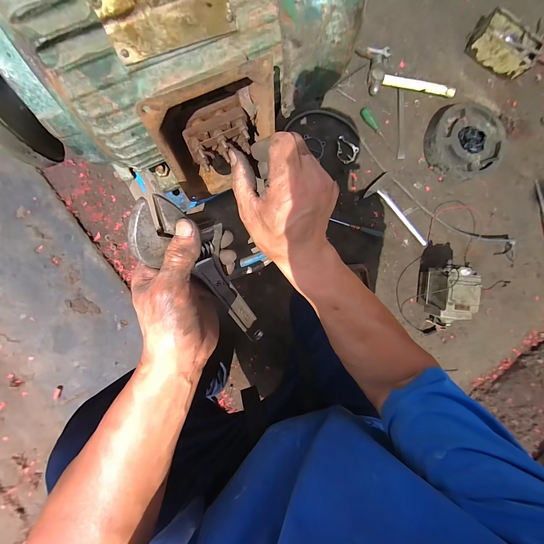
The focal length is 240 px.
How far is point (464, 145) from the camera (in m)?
0.78
